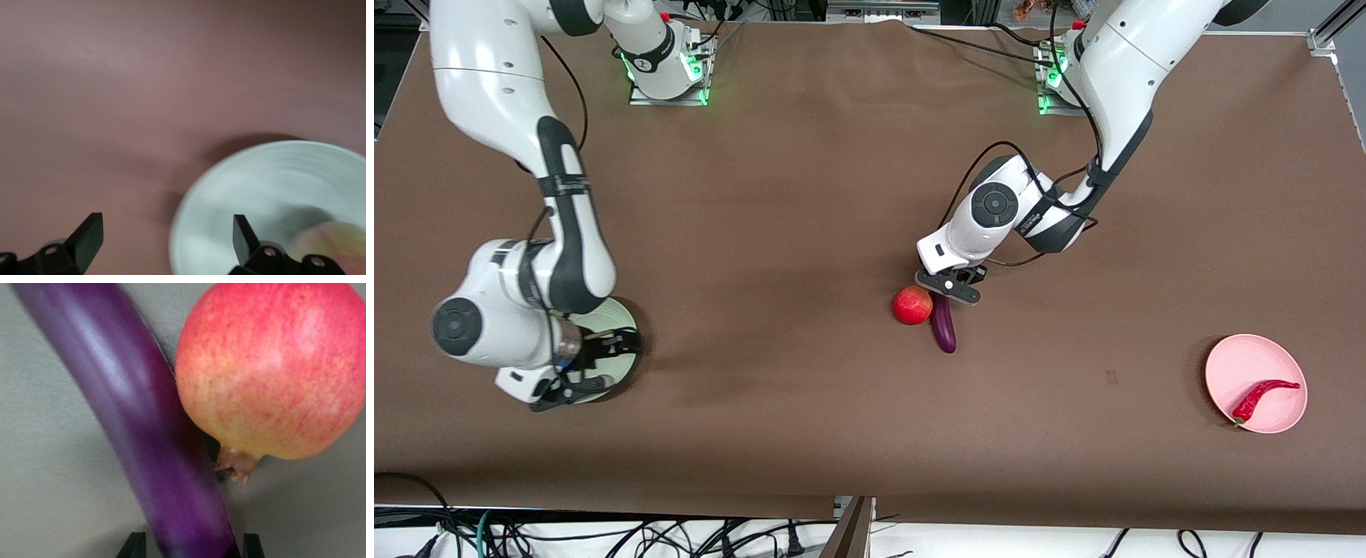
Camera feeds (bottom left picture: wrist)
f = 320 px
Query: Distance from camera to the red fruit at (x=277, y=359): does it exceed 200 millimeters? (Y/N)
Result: N
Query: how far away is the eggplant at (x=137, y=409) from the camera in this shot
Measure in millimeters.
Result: 132 millimeters
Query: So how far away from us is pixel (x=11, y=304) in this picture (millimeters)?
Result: 163 millimeters
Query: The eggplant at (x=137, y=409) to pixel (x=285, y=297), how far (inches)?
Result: 2.7 inches
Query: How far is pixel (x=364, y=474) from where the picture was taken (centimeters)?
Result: 17.0 centimeters
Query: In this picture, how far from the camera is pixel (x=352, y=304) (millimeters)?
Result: 100 millimeters
